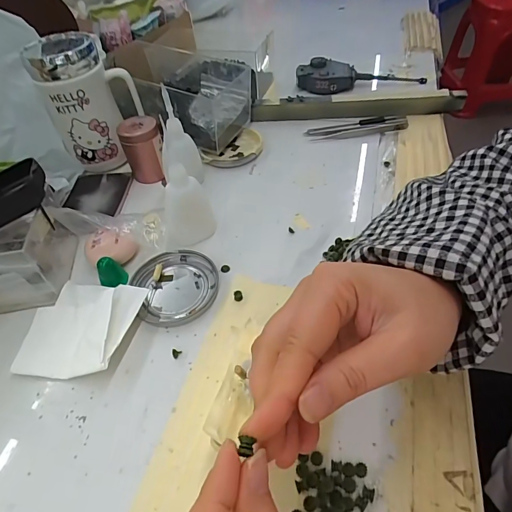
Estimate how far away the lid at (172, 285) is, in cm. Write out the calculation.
Edge pixels: (129, 283), (219, 283)
Real span across the view ≈ 8.1 cm
Span in the image = 219 - 129 = 90 px
Focal length ≈ 370 px
Depth = focal length × real span / span in the image = 370 × 8.1 / 90 = 33.3 cm
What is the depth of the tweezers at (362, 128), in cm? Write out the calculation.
Edge pixels: (306, 136), (408, 120)
Real span across the view ≈ 13.4 cm
Span in the image = √((408 - 306)² + (136 - 120)²) = 103 px
Depth = focal length × real span / span in the image = 370 × 13.4 / 103 = 48.1 cm
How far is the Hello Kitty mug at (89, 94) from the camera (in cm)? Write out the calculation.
Edge pixels: (56, 33), (122, 165)
Real span across the view ≈ 17.2 cm
Span in the image = √((122 - 56)² + (165 - 33)²) = 148 px
Depth = focal length × real span / span in the image = 370 × 17.2 / 148 = 43.0 cm
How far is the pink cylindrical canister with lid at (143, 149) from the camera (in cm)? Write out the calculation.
Edge pixels: (134, 116), (150, 183)
Real span across the view ≈ 8.1 cm
Span in the image = √((150 - 134)² + (183 - 116)²) = 69 px
Depth = focal length × real span / span in the image = 370 × 8.1 / 69 = 43.4 cm
